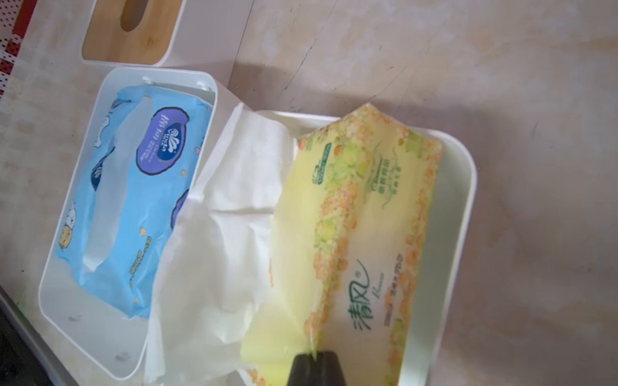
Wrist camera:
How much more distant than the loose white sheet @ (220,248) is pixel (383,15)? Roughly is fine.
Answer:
8 cm
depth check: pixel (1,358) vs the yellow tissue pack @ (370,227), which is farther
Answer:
Pixel (1,358)
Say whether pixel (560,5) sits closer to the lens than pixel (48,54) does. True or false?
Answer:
True
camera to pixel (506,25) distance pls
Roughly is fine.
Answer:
17 cm
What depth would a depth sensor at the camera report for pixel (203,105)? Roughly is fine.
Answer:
18 cm
